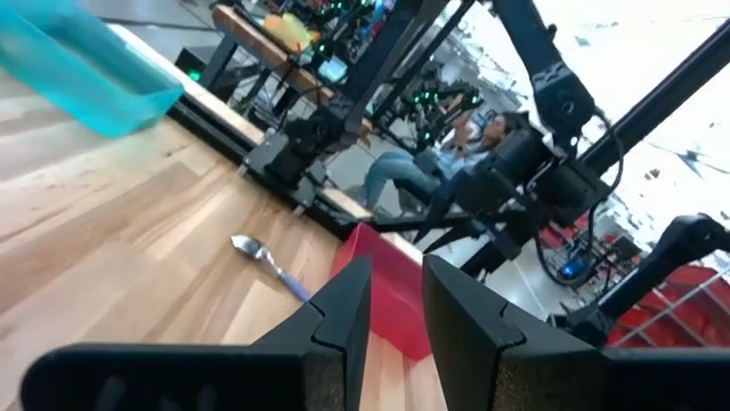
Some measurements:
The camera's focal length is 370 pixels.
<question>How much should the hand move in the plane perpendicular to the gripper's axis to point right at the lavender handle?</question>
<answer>9.9 cm left and 18.6 cm down.</answer>
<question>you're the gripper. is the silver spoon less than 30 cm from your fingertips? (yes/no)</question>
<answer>No.</answer>
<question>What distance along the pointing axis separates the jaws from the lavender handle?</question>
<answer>29.3 cm.</answer>
